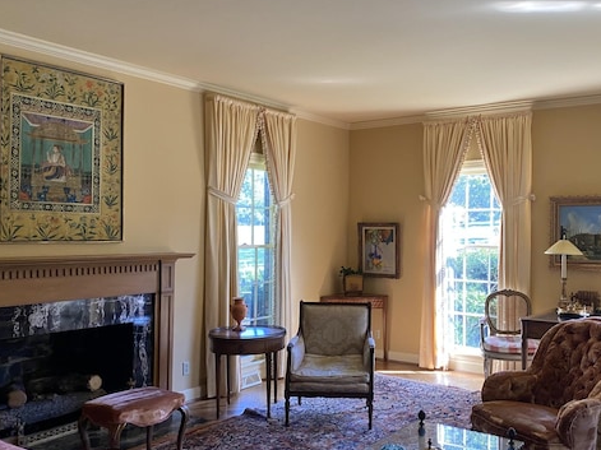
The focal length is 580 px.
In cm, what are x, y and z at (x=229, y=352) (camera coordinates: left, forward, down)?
(56, 461, 101)

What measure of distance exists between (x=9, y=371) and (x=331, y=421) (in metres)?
2.38

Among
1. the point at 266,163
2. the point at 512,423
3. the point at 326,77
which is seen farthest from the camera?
the point at 266,163

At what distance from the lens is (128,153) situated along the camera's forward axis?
4855mm

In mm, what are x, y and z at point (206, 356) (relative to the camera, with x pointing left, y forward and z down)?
(860, 5363, 1205)

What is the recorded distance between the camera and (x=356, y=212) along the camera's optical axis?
725 centimetres

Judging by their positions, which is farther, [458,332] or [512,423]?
[458,332]

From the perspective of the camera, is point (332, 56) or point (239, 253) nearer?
point (332, 56)

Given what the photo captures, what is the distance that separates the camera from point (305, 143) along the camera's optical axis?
6.64m

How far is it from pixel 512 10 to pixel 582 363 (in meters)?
2.19

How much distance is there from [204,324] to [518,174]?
3426 millimetres

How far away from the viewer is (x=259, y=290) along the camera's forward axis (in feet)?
19.9

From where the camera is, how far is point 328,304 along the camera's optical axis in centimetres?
520

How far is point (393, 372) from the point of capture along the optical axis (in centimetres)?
624

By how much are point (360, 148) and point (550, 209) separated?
8.10ft

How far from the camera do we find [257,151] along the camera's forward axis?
19.7ft

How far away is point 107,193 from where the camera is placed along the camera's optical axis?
15.4 ft

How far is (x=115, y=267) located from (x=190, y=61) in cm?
170

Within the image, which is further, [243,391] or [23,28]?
[243,391]

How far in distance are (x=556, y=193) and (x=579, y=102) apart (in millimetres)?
897

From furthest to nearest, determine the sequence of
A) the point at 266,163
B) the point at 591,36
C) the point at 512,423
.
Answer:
the point at 266,163, the point at 591,36, the point at 512,423

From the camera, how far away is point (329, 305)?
5171mm

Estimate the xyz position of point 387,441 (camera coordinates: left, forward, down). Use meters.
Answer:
(-0.47, 3.11, 1.18)
